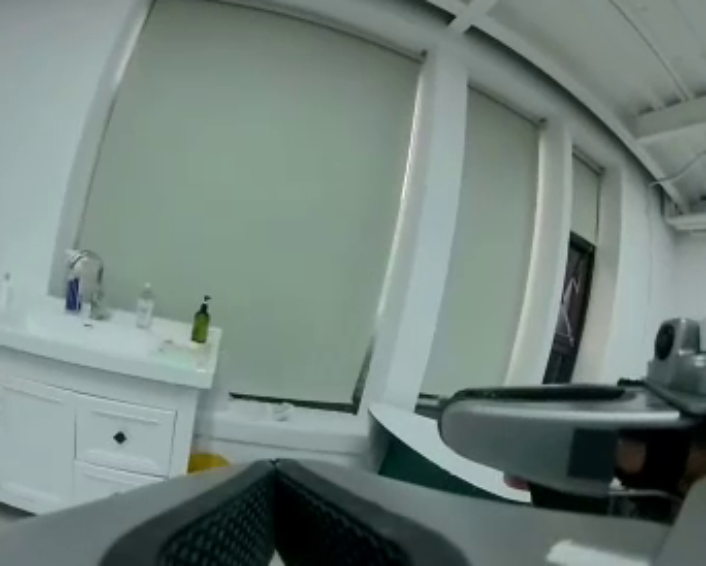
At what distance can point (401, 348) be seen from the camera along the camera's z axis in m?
1.518

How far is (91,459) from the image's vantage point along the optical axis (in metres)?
0.598

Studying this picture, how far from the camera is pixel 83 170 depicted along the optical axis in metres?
1.031

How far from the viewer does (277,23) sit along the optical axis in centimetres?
145.2

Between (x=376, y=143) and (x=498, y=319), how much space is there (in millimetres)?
1300

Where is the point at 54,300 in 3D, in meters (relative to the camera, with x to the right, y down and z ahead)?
(-1.179, 0.045, 0.891)

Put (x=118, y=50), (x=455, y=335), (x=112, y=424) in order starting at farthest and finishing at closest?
(x=455, y=335), (x=118, y=50), (x=112, y=424)

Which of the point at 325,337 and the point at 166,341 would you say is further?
the point at 325,337

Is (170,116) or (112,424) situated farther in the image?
(170,116)

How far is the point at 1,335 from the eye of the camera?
1.578ft

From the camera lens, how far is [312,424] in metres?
1.397

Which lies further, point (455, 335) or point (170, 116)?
point (455, 335)

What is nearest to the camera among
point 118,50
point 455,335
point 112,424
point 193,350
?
point 112,424

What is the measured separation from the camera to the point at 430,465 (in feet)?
2.762

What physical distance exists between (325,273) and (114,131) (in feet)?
4.118

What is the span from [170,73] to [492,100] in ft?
6.554

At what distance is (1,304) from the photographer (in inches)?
28.05

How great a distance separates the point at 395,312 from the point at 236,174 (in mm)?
1026

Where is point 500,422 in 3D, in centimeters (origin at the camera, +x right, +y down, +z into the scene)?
(6.0, 5.3, 11.5)

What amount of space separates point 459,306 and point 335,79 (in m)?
1.449

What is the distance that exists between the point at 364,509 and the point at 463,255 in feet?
6.340

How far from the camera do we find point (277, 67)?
1.452m

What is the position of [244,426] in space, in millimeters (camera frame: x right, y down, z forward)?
(-457, 633, 1217)
